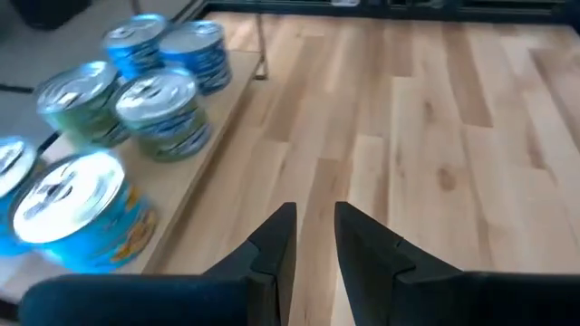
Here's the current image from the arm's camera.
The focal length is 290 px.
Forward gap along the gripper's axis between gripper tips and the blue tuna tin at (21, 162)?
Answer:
~13.2 centimetres.
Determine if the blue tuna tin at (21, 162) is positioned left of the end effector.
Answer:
Yes.
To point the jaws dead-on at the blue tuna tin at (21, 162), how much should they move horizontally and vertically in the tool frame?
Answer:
Left: 23.7 centimetres, down: 2.5 centimetres.
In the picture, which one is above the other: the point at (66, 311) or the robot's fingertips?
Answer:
The robot's fingertips.
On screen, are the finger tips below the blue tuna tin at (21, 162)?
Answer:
Yes.
